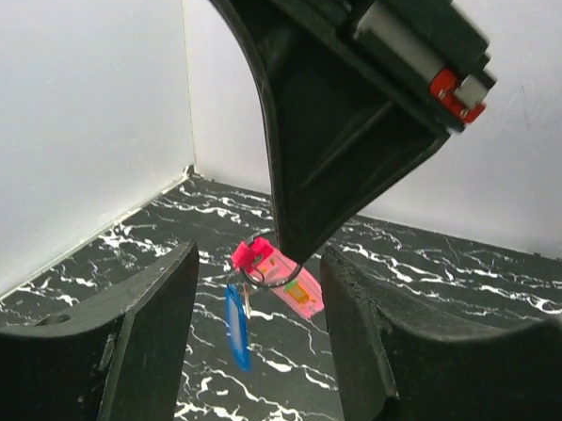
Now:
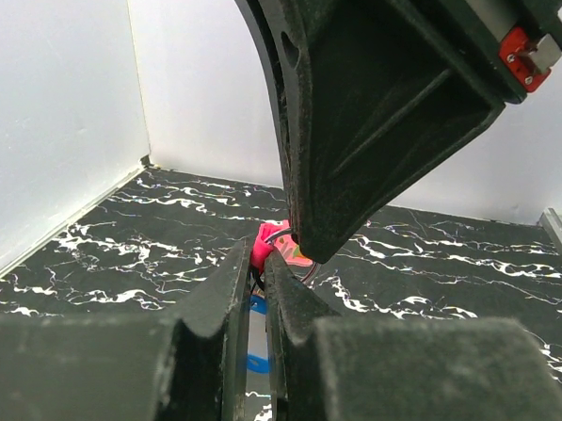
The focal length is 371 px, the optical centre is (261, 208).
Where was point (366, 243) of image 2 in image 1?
[394, 265]
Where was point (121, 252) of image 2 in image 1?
[157, 254]
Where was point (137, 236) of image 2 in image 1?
[174, 240]
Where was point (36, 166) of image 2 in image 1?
[90, 169]
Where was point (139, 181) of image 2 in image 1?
[182, 188]
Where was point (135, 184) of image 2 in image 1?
[177, 191]
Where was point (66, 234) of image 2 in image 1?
[110, 233]
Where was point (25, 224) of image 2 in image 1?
[77, 221]
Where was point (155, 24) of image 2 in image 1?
[207, 44]
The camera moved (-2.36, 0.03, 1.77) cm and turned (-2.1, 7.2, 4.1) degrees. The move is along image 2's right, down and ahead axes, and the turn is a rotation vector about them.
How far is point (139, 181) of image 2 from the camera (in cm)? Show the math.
In image 1: (182, 188)
Lens distortion: small
Without the rotation = (182, 188) rotated by (2.1, -7.2, -4.1) degrees = (130, 181)
Disparity in x = 130 - 139 = -9 px, too small to triangulate
Estimated depth ≈ 69.9 cm
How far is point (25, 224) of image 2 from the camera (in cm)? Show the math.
In image 1: (77, 221)
Lens distortion: small
Without the rotation = (77, 221) rotated by (2.1, -7.2, -4.1) degrees = (16, 224)
Disparity in x = 16 - 25 = -9 px, too small to triangulate
Estimated depth ≈ 53.4 cm
